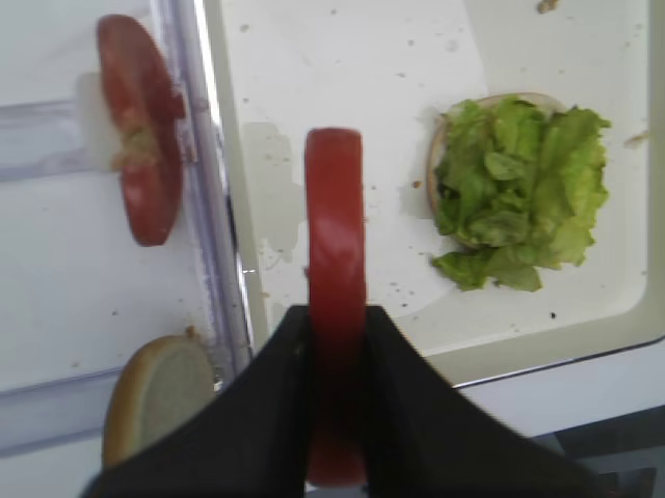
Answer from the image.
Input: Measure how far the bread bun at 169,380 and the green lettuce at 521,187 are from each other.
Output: 18.1 centimetres
